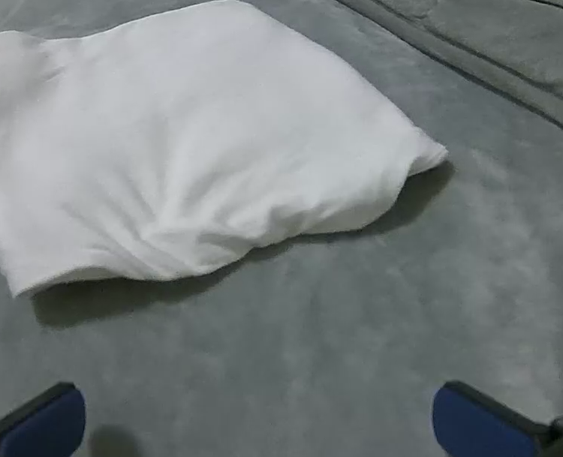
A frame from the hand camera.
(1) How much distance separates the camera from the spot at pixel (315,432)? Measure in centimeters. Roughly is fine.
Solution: 17 centimeters
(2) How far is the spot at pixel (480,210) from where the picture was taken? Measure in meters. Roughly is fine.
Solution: 0.23 meters
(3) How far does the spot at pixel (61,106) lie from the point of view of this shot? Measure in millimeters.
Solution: 255 millimeters
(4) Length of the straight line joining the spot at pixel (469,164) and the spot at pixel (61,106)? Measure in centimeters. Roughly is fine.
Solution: 20 centimeters
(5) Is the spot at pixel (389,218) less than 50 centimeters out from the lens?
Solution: yes
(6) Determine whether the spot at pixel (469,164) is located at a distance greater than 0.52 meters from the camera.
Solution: no
